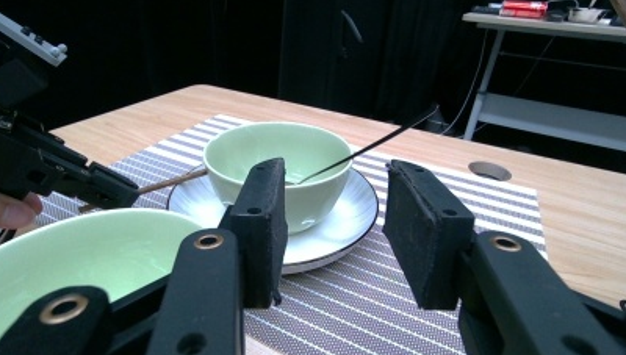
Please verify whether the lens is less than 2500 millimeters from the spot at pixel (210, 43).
Yep.
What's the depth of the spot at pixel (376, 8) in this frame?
1732 millimeters.
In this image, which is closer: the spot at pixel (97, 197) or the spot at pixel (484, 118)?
The spot at pixel (97, 197).
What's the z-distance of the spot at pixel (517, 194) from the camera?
376 millimeters.
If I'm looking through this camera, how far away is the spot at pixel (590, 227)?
331 millimeters.
